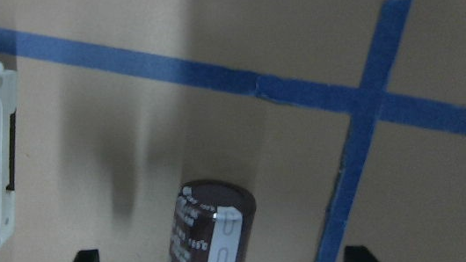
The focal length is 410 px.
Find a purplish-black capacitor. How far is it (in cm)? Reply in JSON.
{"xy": [214, 211], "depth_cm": 14.2}
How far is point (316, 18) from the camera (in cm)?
14.9
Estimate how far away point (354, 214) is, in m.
0.166
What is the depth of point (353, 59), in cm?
15.1
